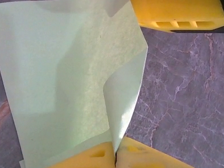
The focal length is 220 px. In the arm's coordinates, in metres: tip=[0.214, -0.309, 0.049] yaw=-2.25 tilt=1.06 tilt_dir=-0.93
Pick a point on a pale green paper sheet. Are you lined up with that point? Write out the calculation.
Pale green paper sheet: pixel (69, 90)
Where the gripper would land if lowered straight down: (92, 163)
Gap right in the picture ≈ -0.018 m
Gap up in the picture ≈ 0.041 m
Picture right, in the arm's axes = (cos(yaw), sin(yaw)) = (cos(-2.25), sin(-2.25)) = (-0.628, -0.778)
Picture up, in the arm's axes = (-sin(yaw), cos(yaw)) = (0.778, -0.628)
Move = gap right · picture right + gap up · picture up = -0.018 · (-0.628, -0.778) + 0.041 · (0.778, -0.628) = (0.043, -0.012) m
New position = tip + move = (0.214, -0.309) + (0.043, -0.012) = (0.257, -0.321) m
Distance to move = √(0.043² + (-0.012)²) = 0.045 m
Lined up (within 0.02 m)? 0.045 ≥ 0.02, so no
